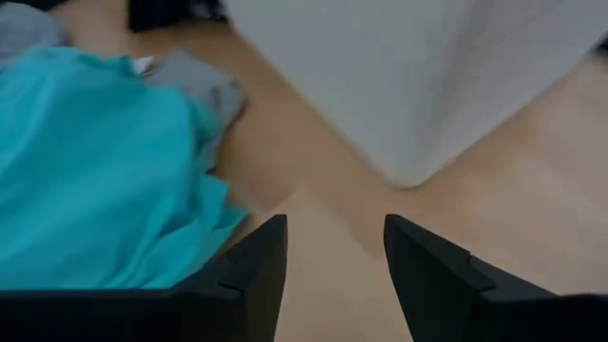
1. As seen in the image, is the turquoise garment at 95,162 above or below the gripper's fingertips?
above
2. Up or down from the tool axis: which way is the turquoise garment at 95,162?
down
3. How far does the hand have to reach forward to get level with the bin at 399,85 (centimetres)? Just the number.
10.2
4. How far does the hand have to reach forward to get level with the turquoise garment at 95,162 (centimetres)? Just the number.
14.8
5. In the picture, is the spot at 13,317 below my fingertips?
yes
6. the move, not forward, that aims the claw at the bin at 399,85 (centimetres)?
right by 4.7 / up by 3.9
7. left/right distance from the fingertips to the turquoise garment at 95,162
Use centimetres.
left by 18.9
